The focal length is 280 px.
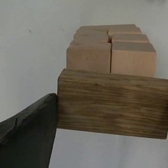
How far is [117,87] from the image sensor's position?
5.55 inches

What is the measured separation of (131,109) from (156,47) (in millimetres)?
176

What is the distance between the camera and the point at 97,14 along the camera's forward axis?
0.30 m

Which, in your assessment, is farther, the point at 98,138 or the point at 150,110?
the point at 98,138

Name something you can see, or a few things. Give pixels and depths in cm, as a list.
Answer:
- tower (111,49): 18.9 cm

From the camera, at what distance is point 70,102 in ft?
0.48

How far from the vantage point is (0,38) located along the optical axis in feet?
1.05

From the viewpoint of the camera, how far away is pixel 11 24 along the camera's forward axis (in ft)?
1.02

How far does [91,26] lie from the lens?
0.30 m

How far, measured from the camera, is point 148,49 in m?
0.19

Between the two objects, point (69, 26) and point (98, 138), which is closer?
point (69, 26)

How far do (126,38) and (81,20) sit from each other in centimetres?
9.3

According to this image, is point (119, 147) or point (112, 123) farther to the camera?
point (119, 147)

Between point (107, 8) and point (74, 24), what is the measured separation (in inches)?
1.56

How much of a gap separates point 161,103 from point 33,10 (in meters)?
0.21

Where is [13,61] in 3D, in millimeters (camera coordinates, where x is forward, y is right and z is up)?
(326, -77, 26)

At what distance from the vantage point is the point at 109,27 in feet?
0.92

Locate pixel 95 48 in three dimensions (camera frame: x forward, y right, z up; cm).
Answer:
(19.2, 0.8, 2.5)
